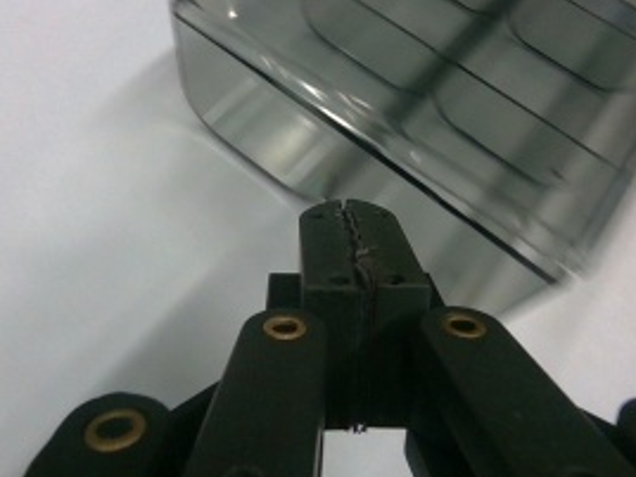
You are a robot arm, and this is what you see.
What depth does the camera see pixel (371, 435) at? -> Roughly 14.1 centimeters.
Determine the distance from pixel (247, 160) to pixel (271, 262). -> Roughly 3.8 centimeters.
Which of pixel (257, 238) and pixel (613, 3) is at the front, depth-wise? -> Pixel (257, 238).
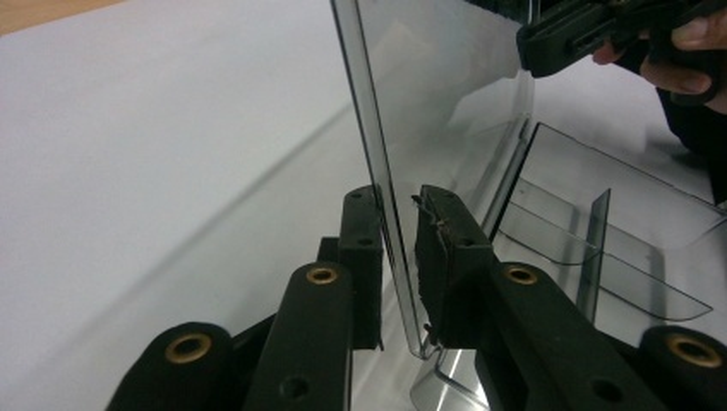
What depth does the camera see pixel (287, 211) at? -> Roughly 20.9 centimeters.
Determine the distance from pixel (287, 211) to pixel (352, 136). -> Roughly 8.1 centimeters.
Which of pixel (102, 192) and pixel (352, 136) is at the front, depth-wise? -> Pixel (102, 192).
